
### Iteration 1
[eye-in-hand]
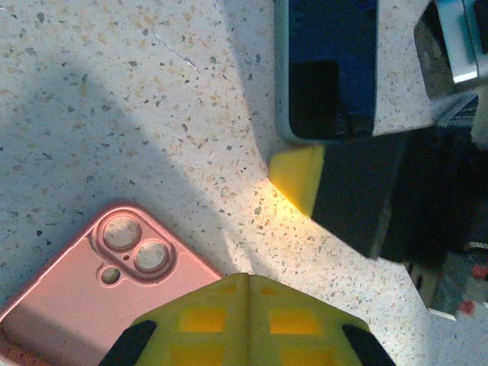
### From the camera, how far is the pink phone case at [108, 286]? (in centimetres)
Roughly 13.0cm from the viewpoint.

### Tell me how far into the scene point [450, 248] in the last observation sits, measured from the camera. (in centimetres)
It's 10.4cm away.


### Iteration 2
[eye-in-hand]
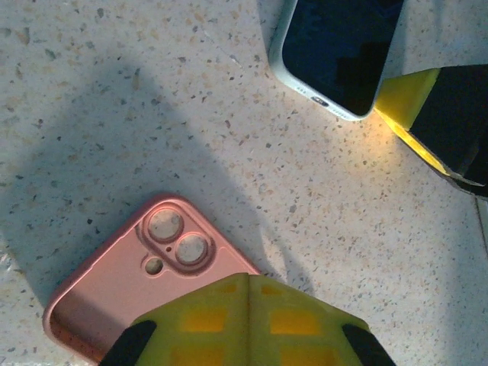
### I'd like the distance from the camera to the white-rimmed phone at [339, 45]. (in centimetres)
Estimated at 16.4cm.

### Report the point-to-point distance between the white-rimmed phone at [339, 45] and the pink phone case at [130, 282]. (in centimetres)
Estimated: 16.2cm.

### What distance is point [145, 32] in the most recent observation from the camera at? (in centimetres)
The camera is 12.7cm from point [145, 32] in the most recent observation.


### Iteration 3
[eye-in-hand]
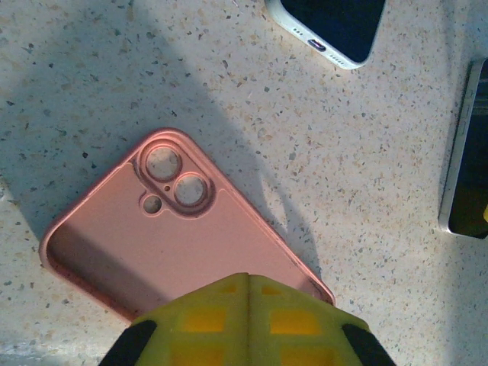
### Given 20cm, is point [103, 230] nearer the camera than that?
yes

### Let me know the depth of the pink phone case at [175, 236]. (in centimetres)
It's about 13.8cm away.


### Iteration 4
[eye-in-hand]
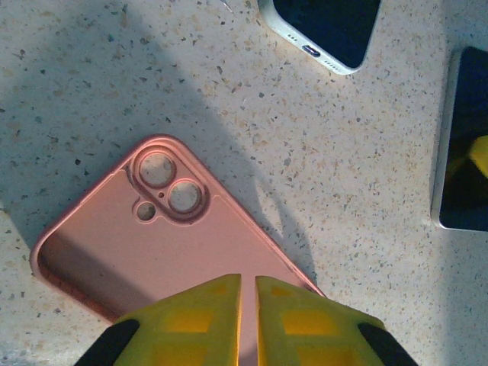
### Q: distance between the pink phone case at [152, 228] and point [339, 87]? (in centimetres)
The distance is about 13.7cm.

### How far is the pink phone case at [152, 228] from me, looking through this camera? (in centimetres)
Somewhere near 13.3cm.

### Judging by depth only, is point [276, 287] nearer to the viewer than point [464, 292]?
yes

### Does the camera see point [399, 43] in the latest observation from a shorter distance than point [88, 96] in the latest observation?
no

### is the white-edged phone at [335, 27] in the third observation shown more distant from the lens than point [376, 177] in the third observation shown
no

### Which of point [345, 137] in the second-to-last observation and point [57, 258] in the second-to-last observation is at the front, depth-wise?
Point [57, 258] in the second-to-last observation sits closer.

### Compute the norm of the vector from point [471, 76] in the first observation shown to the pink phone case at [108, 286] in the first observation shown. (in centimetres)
My estimate is 17.8cm.

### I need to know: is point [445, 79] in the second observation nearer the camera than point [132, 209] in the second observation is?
no

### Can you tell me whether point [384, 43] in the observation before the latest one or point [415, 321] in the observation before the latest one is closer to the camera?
That would be point [384, 43] in the observation before the latest one.

